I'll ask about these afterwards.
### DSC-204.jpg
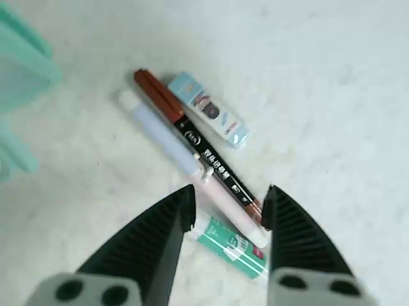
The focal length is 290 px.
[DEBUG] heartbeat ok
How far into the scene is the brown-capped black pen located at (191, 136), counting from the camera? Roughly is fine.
The z-distance from the camera to the brown-capped black pen located at (191, 136) is 195 mm.
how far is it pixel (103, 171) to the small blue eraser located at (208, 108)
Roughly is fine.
The straight-line distance between pixel (103, 171) and the small blue eraser located at (208, 108) is 81 mm.
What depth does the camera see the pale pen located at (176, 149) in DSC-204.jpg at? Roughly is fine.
The depth at the pale pen located at (176, 149) in DSC-204.jpg is 196 mm.
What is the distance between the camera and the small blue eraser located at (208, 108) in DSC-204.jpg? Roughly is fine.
The small blue eraser located at (208, 108) in DSC-204.jpg has a depth from the camera of 195 mm.
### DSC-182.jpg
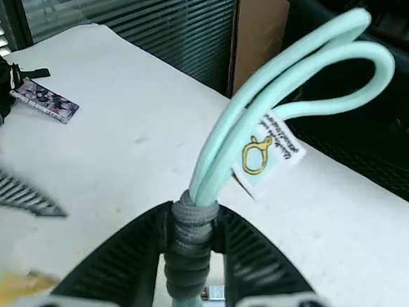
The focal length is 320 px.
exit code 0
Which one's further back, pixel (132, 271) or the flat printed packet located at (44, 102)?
When pixel (132, 271) and the flat printed packet located at (44, 102) are compared by camera distance, the farther is the flat printed packet located at (44, 102).
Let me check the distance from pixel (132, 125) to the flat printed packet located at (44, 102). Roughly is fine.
Pixel (132, 125) and the flat printed packet located at (44, 102) are 153 mm apart.
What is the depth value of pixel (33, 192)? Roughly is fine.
Pixel (33, 192) has a depth from the camera of 176 mm.
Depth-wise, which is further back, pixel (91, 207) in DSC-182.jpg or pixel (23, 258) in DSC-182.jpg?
Between pixel (91, 207) in DSC-182.jpg and pixel (23, 258) in DSC-182.jpg, the greater distance from the camera belongs to pixel (91, 207) in DSC-182.jpg.
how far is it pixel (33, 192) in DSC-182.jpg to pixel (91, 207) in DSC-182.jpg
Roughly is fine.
In the real scene, pixel (33, 192) in DSC-182.jpg and pixel (91, 207) in DSC-182.jpg are separated by 283 mm, point to point.
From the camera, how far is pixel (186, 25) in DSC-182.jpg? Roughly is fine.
Pixel (186, 25) in DSC-182.jpg has a depth from the camera of 1064 mm.
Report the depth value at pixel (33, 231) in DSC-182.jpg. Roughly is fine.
The depth at pixel (33, 231) in DSC-182.jpg is 412 mm.
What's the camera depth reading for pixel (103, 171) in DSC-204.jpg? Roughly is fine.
As far as I can tell, pixel (103, 171) in DSC-204.jpg is 191 mm from the camera.
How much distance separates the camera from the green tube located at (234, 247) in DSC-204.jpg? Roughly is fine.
From where the picture was taken, the green tube located at (234, 247) in DSC-204.jpg is about 193 mm away.
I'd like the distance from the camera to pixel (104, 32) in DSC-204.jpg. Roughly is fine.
In camera coordinates, pixel (104, 32) in DSC-204.jpg has a depth of 191 mm.
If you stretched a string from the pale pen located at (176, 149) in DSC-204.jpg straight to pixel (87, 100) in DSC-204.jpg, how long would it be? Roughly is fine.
The distance separating the pale pen located at (176, 149) in DSC-204.jpg and pixel (87, 100) in DSC-204.jpg is roughly 66 mm.
